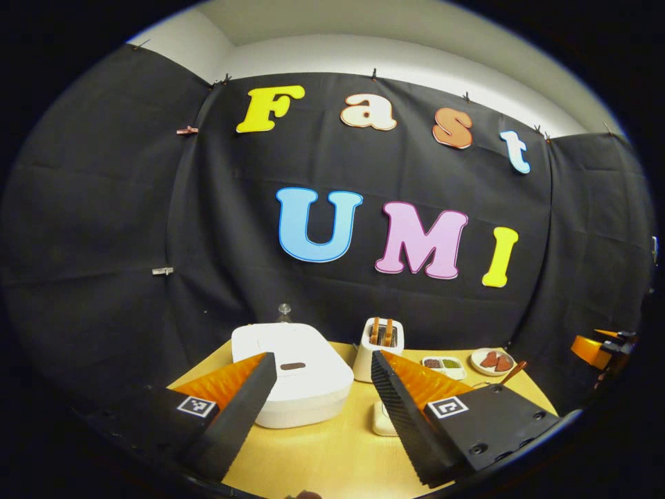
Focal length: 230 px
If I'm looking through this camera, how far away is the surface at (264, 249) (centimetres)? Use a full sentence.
The camera's distance to the surface at (264, 249) comes out to 82.4 cm.
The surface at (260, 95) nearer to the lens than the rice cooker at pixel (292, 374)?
no
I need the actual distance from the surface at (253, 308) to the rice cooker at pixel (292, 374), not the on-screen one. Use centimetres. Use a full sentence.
A string stretched from the surface at (253, 308) to the rice cooker at pixel (292, 374) would measure 52.5 cm.
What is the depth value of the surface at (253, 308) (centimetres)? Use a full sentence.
Along the camera's viewing axis, the surface at (253, 308) is 81.1 cm out.
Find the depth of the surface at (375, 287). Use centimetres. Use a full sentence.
The scene depth at the surface at (375, 287) is 80.1 cm.
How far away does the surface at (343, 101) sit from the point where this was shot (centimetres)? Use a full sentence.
The picture puts the surface at (343, 101) at a depth of 74.4 cm.
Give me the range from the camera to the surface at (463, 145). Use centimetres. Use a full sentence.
Seen from the camera, the surface at (463, 145) lies at a depth of 69.7 cm.
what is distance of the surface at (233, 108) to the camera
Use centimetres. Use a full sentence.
Looking through the camera, the surface at (233, 108) is about 76.5 cm away.
